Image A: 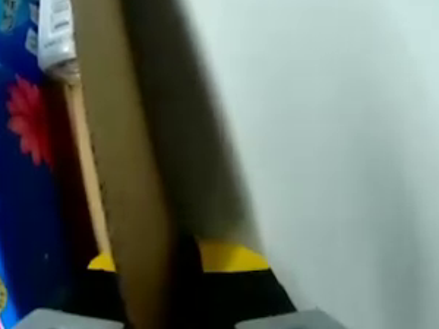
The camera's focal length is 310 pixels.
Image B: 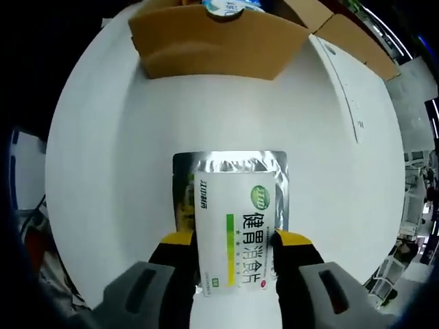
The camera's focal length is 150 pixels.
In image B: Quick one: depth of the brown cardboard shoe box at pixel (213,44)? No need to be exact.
about 97mm
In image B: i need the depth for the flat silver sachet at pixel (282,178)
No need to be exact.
about 147mm
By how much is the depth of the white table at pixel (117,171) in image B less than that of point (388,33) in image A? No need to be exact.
24mm
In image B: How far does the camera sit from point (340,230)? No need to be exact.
about 164mm
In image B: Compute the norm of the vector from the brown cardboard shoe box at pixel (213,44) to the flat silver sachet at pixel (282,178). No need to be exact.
about 151mm
